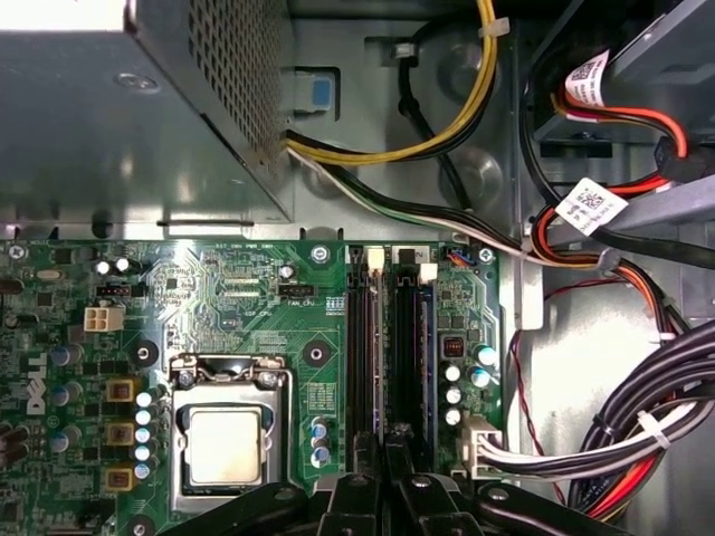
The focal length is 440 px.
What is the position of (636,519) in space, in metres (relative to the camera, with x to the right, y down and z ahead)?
(0.133, 0.117, 0.208)

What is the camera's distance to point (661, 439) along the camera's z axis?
135 mm

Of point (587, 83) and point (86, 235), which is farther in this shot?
point (86, 235)

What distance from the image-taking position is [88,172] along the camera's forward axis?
0.12 m

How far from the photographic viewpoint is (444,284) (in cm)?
19.4

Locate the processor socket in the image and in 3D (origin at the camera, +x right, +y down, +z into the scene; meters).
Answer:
[225, 448], at (-0.055, 0.073, 0.184)

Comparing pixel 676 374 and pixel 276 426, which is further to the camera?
pixel 276 426

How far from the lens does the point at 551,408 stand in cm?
20.5

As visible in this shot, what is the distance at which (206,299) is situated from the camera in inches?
7.59

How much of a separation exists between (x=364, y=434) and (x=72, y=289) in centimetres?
14.3

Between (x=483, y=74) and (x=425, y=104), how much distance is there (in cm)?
7.1

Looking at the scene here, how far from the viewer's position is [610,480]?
0.14 metres

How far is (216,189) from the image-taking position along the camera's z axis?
0.454 ft

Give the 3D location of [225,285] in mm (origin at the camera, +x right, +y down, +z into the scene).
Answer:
(-57, 5, 193)

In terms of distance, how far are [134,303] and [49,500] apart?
0.09m

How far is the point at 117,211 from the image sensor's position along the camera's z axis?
0.580 ft

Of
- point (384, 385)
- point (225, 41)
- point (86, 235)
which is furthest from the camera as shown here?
point (86, 235)

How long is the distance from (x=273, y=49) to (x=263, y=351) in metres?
0.12

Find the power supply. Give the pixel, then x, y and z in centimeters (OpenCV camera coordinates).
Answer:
(113, 112), at (-4.3, -2.9, 7.8)
